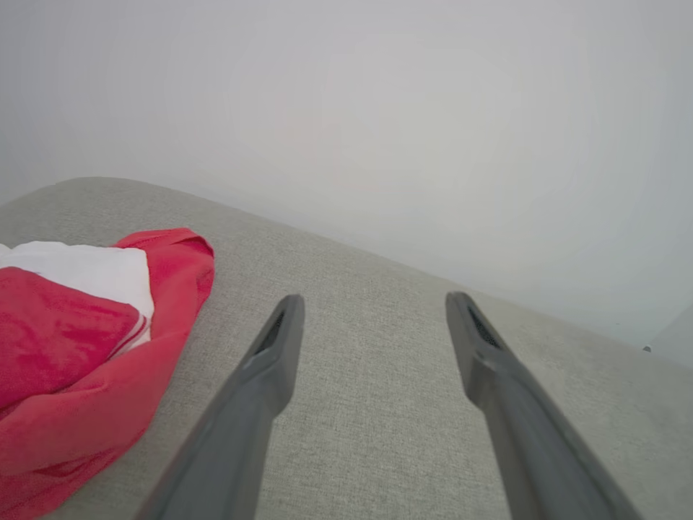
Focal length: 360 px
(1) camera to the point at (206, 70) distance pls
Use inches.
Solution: The depth is 19.2 in.
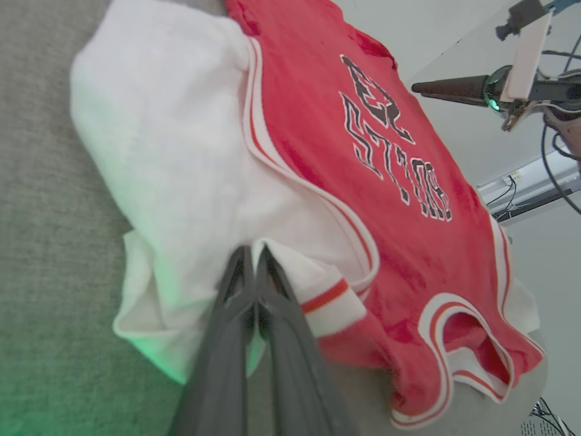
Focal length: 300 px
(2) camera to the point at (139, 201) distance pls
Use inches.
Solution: The depth is 3.0 in.
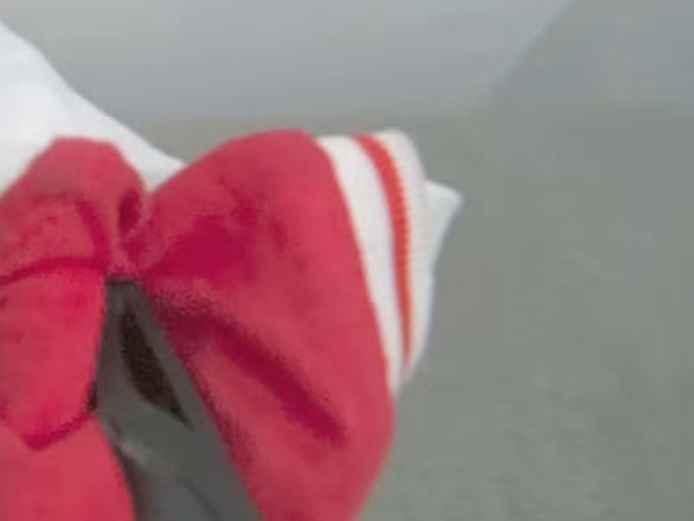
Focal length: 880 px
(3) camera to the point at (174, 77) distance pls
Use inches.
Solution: The depth is 21.3 in.
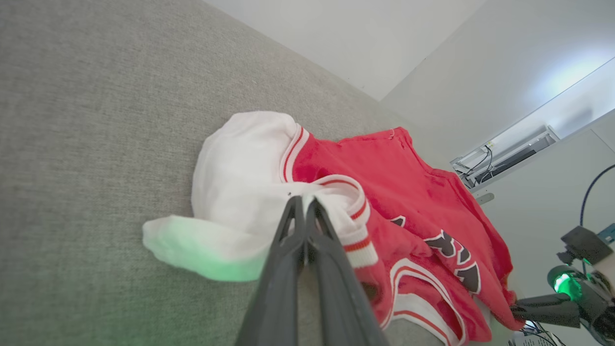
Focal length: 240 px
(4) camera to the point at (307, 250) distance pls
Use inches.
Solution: The depth is 3.0 in.
